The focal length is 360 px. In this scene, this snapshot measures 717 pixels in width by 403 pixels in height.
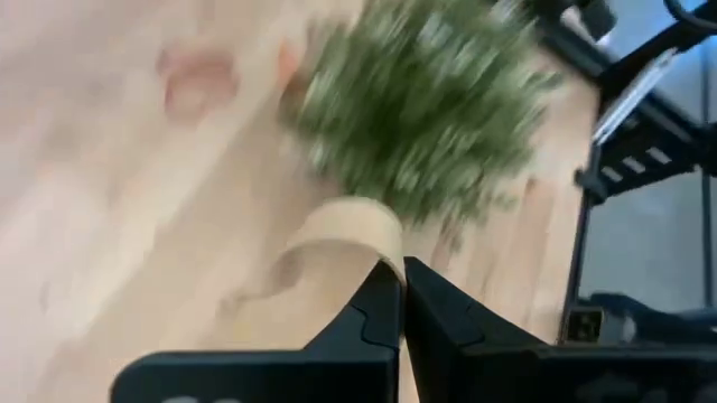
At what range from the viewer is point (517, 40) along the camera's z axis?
0.214 m

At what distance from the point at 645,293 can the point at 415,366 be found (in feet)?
6.951

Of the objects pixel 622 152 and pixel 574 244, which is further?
pixel 622 152

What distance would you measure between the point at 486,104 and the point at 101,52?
34.3cm

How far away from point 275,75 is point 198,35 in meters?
0.085

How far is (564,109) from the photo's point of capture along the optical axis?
21.72 inches

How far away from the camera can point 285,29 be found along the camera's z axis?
411mm

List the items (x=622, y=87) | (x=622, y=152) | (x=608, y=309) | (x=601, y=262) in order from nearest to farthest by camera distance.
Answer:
(x=608, y=309)
(x=622, y=87)
(x=622, y=152)
(x=601, y=262)

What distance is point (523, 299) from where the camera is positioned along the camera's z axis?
0.411 m

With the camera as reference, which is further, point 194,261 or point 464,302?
point 194,261

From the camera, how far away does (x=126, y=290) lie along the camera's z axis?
0.911 ft

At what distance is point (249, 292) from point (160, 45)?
256mm

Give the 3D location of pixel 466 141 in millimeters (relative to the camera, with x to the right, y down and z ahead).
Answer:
(59, -36, 204)

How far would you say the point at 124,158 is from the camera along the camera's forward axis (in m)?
0.307

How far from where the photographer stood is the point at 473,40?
0.194 m

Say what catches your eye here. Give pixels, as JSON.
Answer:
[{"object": "tan rubber band", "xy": [341, 242]}]

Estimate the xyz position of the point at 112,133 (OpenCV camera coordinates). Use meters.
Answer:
(-0.214, -0.062, 0.310)

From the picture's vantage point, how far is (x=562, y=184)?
496 mm
